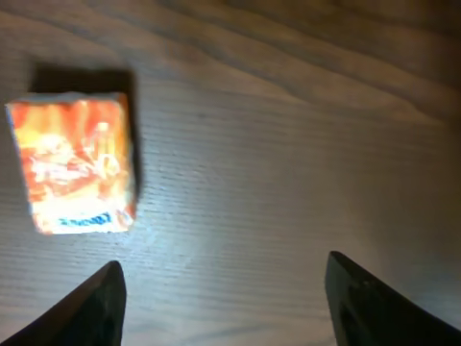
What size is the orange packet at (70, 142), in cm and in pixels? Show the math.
True size ≈ 7.4 cm
Edge pixels: (66, 93), (78, 232)
Apparent size = √((78 − 66)² + (232 − 93)²) = 140 px
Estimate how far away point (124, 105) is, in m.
0.156
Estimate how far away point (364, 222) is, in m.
0.227
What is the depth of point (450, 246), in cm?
24.7
